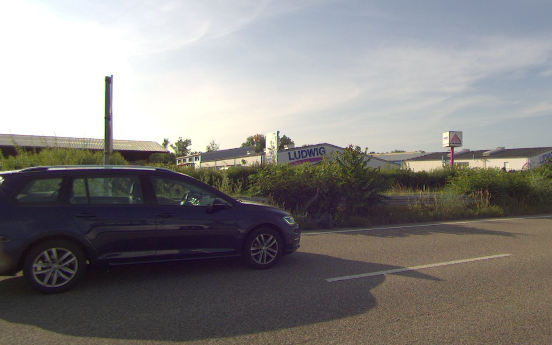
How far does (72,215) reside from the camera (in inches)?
198

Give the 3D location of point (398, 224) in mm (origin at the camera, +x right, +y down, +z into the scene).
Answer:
(3217, 1301, 10231)

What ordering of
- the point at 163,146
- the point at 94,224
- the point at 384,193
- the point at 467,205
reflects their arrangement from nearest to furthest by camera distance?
1. the point at 94,224
2. the point at 384,193
3. the point at 467,205
4. the point at 163,146

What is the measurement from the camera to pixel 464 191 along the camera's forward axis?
45.4ft

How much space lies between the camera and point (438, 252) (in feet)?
22.8

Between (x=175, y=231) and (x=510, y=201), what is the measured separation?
13.0 metres

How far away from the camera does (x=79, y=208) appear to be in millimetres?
5186

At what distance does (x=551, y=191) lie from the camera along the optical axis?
15.5 m

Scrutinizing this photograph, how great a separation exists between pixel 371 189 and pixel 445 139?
49.6 m

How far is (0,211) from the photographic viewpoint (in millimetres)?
4755

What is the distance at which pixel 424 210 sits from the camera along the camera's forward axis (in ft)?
39.7

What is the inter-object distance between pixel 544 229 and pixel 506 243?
2.87 meters

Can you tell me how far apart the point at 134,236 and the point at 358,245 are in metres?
4.06

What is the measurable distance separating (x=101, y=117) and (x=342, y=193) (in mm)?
6410

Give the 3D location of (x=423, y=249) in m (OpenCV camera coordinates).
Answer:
(2.72, 1.36, 7.17)

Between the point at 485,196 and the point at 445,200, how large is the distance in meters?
2.49

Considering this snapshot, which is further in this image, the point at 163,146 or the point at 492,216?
the point at 163,146

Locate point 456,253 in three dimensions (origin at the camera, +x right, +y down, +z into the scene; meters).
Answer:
(3.20, 1.38, 6.82)

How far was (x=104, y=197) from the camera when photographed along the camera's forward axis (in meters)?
5.30

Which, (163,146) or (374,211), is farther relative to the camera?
(163,146)

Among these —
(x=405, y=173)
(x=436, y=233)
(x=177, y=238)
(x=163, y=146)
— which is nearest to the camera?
(x=177, y=238)

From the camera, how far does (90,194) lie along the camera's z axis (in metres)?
5.28

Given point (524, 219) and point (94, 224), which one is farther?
point (524, 219)
